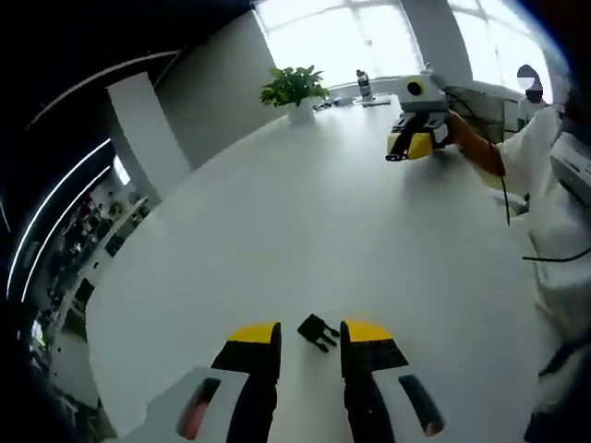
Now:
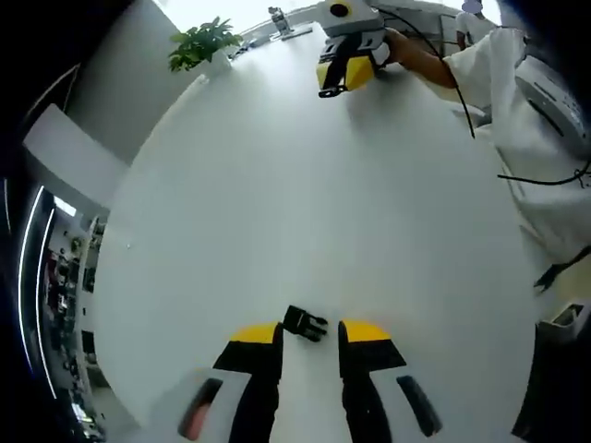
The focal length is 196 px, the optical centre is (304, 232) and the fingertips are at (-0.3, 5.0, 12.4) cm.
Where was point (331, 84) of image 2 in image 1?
[397, 151]
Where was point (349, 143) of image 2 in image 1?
[398, 204]
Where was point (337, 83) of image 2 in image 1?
[402, 152]
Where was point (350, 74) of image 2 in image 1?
[412, 145]
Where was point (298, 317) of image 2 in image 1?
[315, 325]
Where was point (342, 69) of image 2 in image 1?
[407, 141]
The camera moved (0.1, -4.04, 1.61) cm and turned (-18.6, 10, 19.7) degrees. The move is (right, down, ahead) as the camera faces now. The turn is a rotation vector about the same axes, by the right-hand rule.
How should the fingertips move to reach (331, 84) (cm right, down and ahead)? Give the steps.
Match in image 1: (397, 151)
Lens distortion: too large to triangulate
Depth ~ 16.1 cm
Right of the camera ~ 2.9 cm
Down from the camera ~ -15.6 cm
From the fingertips = (right, down, depth) - fingertips = (2.9, -15.6, 16.1) - (-0.3, 5.0, 12.4) = (3.2, -20.6, 3.7) cm
Is that point where the fingertips would close? no
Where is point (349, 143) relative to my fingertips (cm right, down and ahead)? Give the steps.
Match in image 1: (398, 204)
Lens distortion: small
With the camera's turn undone = (398, 204) rotated by (18.6, -10, -19.7) degrees = (342, 111)
Disparity in y = 111 - 143 = -32 px
Pixels from centre = 111 - 232 = -121 px
Depth = (focal length * move down - pixels from centre * move ahead) / disparity = (196 * (-4.04) - (-121) * 1.61) / (-32) = (-791.84 - (-194.81)) / (-32) = -597.03 / (-32) = 18.7 cm
Right of the camera ~ 4.7 cm
Down from the camera ~ -9.4 cm
From the fingertips = (right, down, depth) - fingertips = (4.7, -9.4, 18.7) - (-0.3, 5.0, 12.4) = (5.0, -14.4, 6.3) cm
Is that point where the fingertips would close? no
